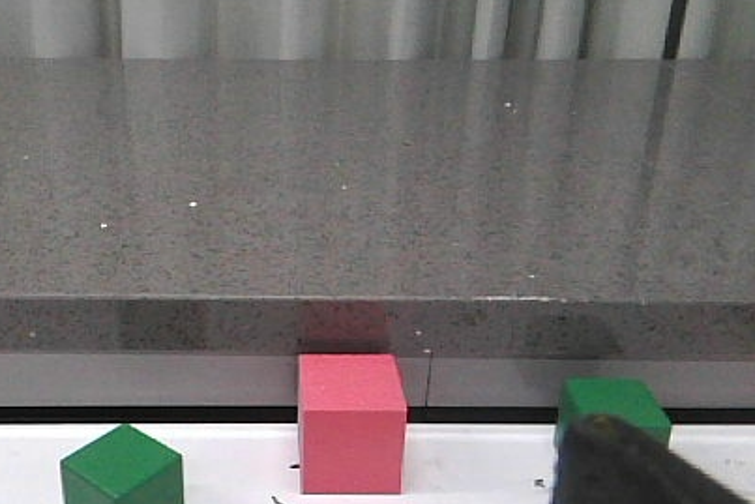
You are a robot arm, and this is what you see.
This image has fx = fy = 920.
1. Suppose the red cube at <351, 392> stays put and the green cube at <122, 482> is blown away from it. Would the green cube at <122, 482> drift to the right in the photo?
No
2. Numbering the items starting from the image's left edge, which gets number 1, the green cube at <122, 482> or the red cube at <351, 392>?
The green cube
